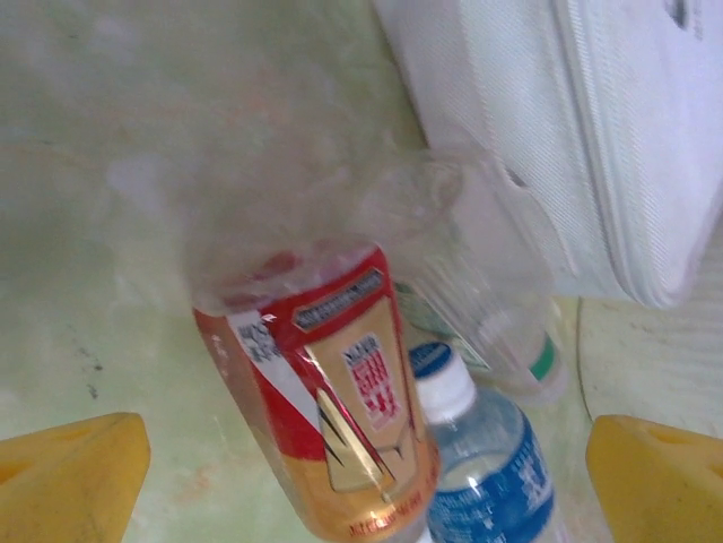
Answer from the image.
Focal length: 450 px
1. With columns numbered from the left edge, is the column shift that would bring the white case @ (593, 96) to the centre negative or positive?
negative
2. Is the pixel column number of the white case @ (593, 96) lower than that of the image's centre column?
no
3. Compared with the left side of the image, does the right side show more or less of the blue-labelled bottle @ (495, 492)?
more
